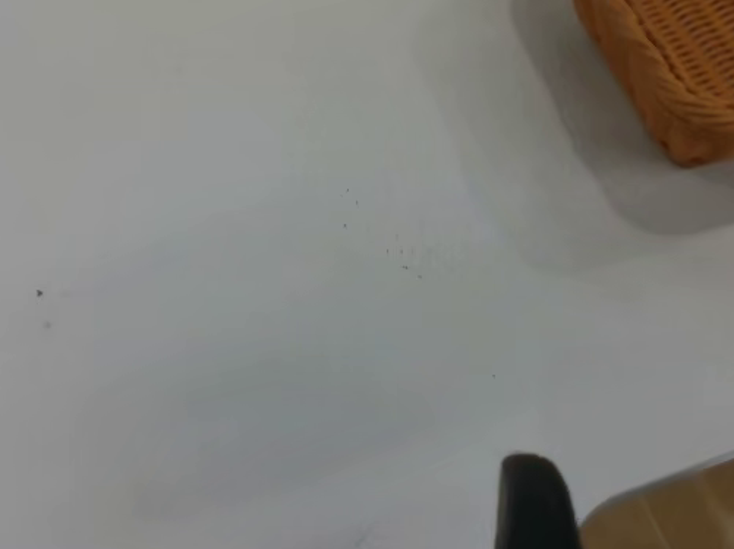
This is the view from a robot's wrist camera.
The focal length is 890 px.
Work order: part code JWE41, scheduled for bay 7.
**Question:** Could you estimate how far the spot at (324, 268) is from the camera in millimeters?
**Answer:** 463 millimeters

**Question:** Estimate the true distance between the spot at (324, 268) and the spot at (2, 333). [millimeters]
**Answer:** 164 millimeters

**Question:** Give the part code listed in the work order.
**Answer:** JWE41

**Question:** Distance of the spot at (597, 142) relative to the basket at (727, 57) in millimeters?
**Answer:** 91 millimeters

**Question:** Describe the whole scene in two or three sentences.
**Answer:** A mostly bare white surface with a few small dark marks fills the view. Part of an orange-brown woven basket shows in the top right corner, casting a soft shadow. At the bottom right are a dark, rounded finger-like part and the edge of a brown object with a pale rim.

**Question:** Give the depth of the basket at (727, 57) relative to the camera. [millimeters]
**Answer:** 508 millimeters

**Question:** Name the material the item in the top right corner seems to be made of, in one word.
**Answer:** Wicker

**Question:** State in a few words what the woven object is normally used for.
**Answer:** Holding or carrying things

